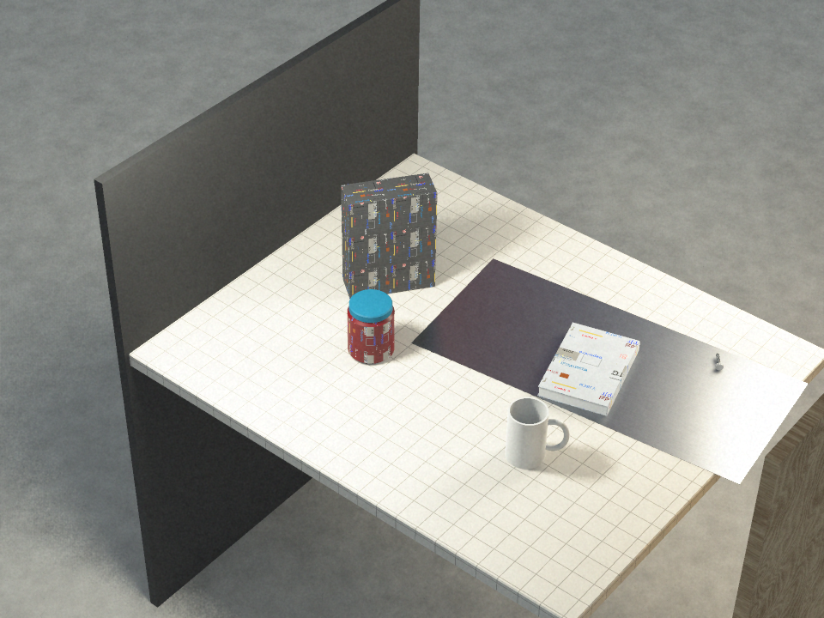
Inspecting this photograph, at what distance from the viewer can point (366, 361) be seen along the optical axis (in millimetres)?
2997

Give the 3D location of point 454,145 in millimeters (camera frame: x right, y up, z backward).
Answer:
(116, 447, -4695)

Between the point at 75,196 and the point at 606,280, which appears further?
the point at 75,196

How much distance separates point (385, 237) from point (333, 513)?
2.697ft

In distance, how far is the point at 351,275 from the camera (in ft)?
10.17

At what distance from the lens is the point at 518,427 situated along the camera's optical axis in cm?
275.9

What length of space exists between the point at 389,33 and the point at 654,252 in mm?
1341

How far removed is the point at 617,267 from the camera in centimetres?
321.9

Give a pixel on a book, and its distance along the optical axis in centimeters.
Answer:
[589, 369], 296.7 centimeters

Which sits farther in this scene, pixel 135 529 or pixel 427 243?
pixel 135 529

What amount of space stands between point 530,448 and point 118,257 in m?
0.76

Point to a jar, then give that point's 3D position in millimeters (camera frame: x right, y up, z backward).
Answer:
(371, 326), at (-70, -30, -2944)

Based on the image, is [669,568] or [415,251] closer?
[415,251]

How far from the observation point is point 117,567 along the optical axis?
3.53 metres

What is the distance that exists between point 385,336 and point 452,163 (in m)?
1.72

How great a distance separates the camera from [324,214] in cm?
332.7

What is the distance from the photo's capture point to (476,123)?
4779 mm

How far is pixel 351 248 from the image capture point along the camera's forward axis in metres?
3.06

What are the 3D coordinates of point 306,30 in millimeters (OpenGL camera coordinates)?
(-315, 834, -5144)
